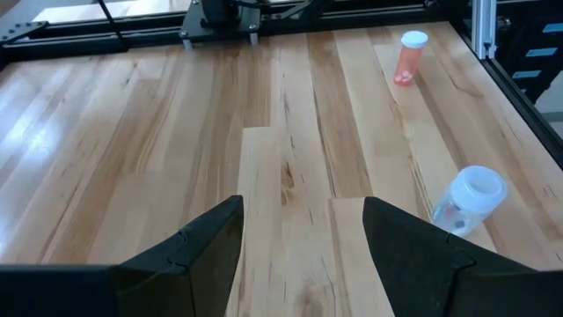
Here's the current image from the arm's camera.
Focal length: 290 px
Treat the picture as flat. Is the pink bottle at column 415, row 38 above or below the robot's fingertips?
Above.

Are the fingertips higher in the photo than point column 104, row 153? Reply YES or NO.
NO.

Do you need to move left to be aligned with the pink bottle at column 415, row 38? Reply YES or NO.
NO.

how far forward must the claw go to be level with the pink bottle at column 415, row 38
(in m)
Around 0.26 m.

